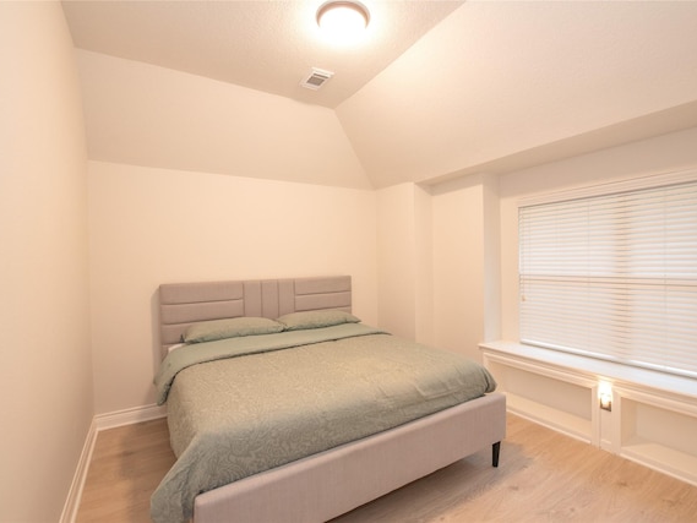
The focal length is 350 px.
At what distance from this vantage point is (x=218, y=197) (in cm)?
340

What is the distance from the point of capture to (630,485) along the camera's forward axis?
2.03m

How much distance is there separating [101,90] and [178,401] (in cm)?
232

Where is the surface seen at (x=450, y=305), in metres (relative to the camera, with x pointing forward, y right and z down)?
(3.70, 1.10, 0.48)

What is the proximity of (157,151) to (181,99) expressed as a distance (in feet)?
1.69

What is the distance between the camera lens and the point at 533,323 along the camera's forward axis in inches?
126

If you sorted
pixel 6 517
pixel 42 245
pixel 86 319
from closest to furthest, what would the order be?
pixel 6 517
pixel 42 245
pixel 86 319

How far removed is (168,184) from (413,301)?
2680 millimetres

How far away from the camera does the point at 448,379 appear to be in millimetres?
2116

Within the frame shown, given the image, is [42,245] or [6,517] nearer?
[6,517]

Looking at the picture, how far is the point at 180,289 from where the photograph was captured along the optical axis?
3.09m

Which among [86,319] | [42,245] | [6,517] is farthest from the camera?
[86,319]

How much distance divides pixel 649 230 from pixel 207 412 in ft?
10.1

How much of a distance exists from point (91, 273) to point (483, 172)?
11.7 ft

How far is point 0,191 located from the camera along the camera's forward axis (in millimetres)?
1118

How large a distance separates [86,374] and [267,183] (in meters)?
2.25

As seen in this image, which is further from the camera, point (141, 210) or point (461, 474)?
point (141, 210)

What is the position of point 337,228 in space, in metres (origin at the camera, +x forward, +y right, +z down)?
(4.08, -0.12, -0.39)

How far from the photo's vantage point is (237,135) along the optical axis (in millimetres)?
3182

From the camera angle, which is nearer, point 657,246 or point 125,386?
point 657,246

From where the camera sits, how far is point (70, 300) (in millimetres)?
2116

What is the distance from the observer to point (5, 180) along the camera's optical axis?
116 centimetres

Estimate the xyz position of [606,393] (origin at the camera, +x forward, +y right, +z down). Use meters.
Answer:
(2.37, 1.81, 0.93)
